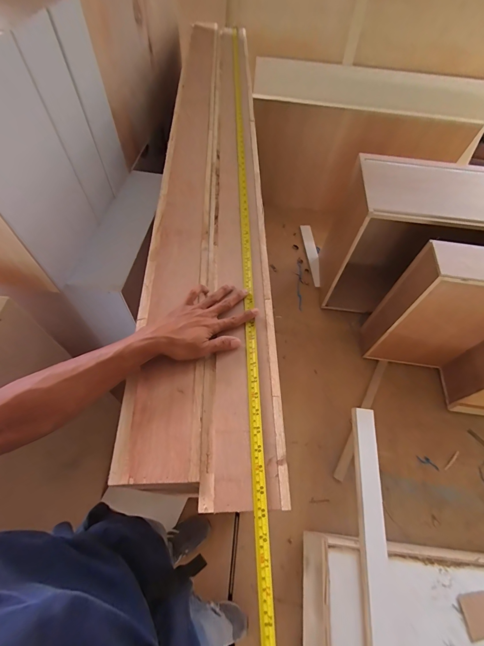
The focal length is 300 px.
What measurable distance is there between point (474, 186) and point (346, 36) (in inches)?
46.00

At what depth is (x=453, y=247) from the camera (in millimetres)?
1046

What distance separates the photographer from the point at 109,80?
2.681 feet

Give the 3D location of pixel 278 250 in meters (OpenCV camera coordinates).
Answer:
(0.229, -0.453, 1.864)

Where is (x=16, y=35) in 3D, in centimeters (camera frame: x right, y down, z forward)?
(-39.1, -49.8, 52.0)

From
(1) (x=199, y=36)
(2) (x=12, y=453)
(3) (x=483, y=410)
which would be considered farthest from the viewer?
(3) (x=483, y=410)

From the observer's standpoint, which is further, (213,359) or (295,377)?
(295,377)

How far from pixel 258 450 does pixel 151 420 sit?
0.161 metres

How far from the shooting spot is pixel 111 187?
0.941 metres

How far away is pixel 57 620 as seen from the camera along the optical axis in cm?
25.9

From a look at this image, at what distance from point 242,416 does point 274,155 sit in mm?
1644

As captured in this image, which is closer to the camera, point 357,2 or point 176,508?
point 176,508

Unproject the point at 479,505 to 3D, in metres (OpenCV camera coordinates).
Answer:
(0.958, 0.735, 1.208)

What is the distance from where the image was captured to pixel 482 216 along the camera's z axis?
3.699ft

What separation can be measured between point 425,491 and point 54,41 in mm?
1820

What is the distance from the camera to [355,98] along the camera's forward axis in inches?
67.01

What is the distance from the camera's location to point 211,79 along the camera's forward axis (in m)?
0.966

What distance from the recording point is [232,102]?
0.910m

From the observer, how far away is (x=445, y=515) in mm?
1183

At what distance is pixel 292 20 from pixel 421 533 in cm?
241.5

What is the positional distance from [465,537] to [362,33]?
235.8cm

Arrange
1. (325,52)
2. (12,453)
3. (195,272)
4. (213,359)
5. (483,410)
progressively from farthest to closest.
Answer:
(325,52), (483,410), (12,453), (195,272), (213,359)

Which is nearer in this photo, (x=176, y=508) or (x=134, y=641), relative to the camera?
(x=134, y=641)
